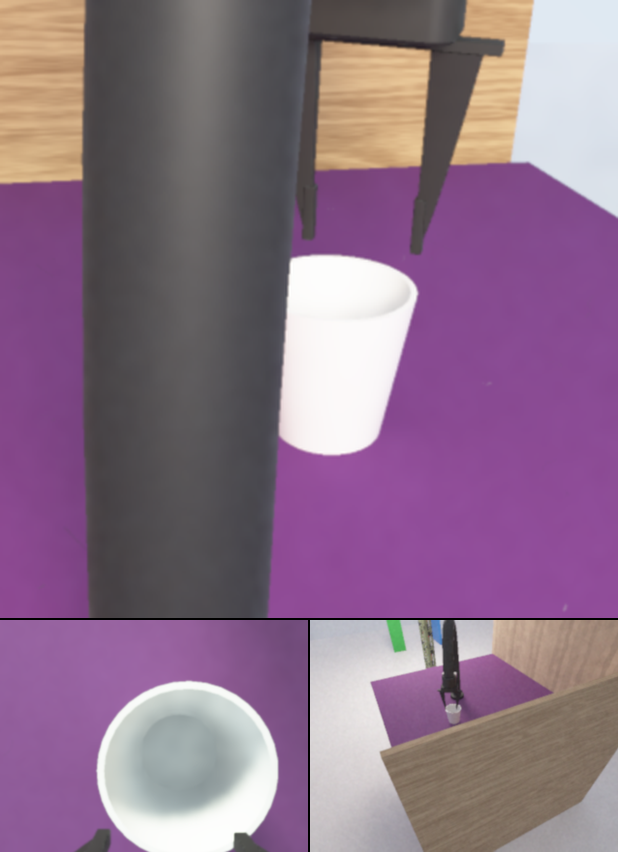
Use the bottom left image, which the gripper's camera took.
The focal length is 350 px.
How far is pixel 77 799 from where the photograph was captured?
25.3 centimetres

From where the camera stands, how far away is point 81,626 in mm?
244

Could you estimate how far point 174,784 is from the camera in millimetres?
246

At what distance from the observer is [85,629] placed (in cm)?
24.4

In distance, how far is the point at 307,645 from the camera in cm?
24.2
